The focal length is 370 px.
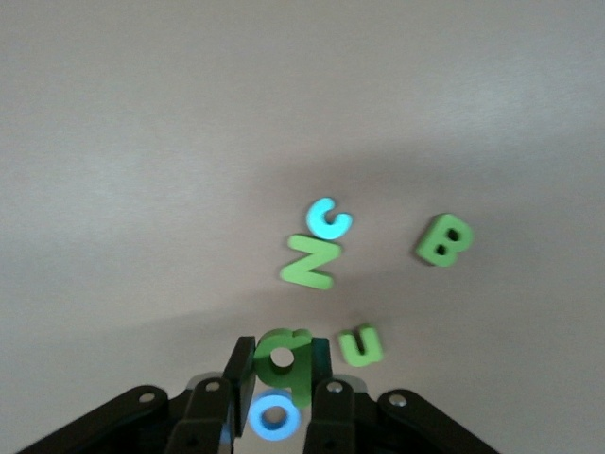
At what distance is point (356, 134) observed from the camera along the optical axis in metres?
0.224

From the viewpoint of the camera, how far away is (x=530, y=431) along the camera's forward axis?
0.846 feet

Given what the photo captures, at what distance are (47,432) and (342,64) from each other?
301 mm

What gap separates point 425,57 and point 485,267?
138 mm

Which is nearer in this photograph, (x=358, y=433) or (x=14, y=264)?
(x=358, y=433)

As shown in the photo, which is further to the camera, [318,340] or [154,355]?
[154,355]

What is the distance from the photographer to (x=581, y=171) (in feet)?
0.770

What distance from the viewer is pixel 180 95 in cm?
21.5

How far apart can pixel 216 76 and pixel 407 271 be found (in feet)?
0.554

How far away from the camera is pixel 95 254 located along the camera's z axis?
22.5cm

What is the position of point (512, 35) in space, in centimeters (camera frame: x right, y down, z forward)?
(12.6, -11.9, 22.1)

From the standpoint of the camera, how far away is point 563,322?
0.248 metres

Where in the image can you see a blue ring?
(275,415)

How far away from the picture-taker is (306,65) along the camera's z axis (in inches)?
8.54

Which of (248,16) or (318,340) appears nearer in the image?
(318,340)

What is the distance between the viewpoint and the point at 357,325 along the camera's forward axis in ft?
0.789

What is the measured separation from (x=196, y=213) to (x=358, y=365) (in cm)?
14.1

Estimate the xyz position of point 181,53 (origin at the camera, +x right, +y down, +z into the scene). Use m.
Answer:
(-0.072, -0.104, 0.212)
